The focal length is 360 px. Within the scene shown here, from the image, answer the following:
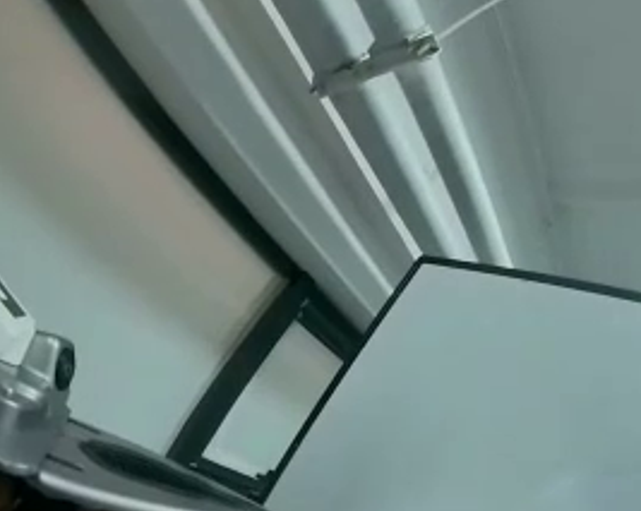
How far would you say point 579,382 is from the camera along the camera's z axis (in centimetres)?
36.8

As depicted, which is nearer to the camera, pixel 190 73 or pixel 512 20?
pixel 190 73

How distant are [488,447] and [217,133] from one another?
117.7 cm

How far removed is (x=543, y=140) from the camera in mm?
1933

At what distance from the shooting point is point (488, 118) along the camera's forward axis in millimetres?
1985

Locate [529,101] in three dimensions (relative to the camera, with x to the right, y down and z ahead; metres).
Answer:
(1.095, -0.952, 1.864)

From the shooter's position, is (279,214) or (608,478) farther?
(279,214)

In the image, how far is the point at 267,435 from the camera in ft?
5.036

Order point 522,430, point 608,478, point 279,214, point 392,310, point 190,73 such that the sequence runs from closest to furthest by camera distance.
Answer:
point 608,478 < point 522,430 < point 392,310 < point 190,73 < point 279,214

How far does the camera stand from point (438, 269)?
70.0 centimetres

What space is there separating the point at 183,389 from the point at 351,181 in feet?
3.204

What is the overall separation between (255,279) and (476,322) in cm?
113.9

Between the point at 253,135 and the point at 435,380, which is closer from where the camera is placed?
the point at 435,380

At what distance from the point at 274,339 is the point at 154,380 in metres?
0.481

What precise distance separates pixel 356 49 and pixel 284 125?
0.415m

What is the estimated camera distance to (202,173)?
56.45 inches

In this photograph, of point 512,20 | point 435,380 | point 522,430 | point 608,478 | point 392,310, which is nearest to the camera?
point 608,478

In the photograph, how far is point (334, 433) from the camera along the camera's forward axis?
0.567m

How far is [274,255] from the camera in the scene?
1.583m

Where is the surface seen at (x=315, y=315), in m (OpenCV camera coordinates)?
(-0.026, 0.254, 1.619)

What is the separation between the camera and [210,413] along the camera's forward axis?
4.535 feet

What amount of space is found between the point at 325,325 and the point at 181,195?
2.510 feet

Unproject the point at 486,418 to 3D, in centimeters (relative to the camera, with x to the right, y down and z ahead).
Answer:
(21.3, 21.8, 42.0)
